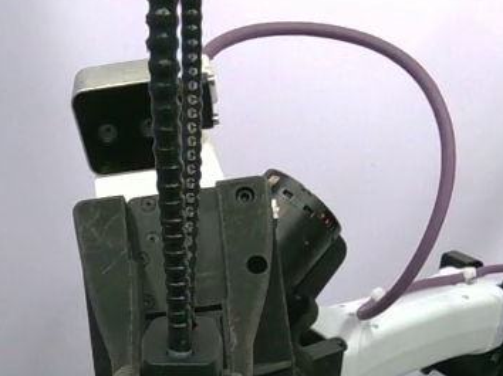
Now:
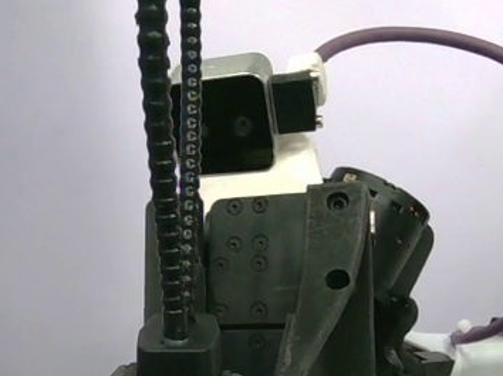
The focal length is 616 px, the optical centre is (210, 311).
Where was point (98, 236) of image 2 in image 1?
[53, 169]
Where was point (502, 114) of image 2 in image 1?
[463, 26]
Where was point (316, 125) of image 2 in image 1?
moved
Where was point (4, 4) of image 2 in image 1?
out of view
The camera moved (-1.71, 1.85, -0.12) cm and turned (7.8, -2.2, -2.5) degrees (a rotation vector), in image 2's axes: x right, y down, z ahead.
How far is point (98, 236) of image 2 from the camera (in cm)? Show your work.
In image 1: (53, 169)
Lens distortion: small
With the camera's turn undone = (53, 169) rotated by (-7.8, 2.2, 2.5) degrees = (85, 250)
Shift in y = 250 - 236 = 14 px
Pixels from centre = 250 - 311 = -61 px
Depth = (focal length * move down - pixels from centre * move ahead) / shift = (616 * 1.85 - (-61) * (-0.12)) / 14 = (1139.6 - 7.32) / 14 = 1132.28 / 14 = 80.9 cm
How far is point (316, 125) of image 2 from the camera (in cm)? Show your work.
In image 1: it moved, so can't triangulate
Depth by eye: about 24.6 cm
